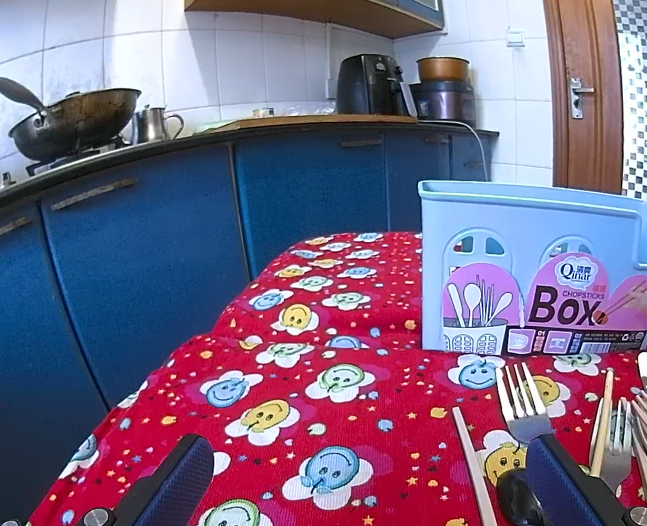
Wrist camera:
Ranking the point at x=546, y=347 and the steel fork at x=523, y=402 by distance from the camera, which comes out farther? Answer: Probably the point at x=546, y=347.
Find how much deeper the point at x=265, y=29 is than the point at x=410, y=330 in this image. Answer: The point at x=265, y=29 sits 0.92 meters further back.
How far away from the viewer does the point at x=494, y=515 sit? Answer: I'd estimate 0.11 meters.
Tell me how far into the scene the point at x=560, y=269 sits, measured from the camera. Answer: 0.20 meters from the camera.
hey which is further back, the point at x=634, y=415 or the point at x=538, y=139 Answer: The point at x=538, y=139 is more distant.
